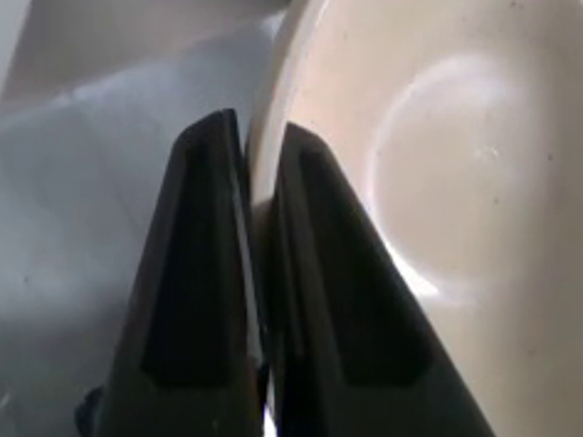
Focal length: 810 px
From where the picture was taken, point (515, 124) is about 0.170 metres away.
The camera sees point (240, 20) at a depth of 0.772 metres.
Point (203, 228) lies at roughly 0.092 metres from the camera.
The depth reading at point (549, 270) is 0.176 metres.
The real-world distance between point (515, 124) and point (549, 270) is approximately 0.032 metres.
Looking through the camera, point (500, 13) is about 0.160 metres away.
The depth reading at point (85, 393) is 0.765 metres.
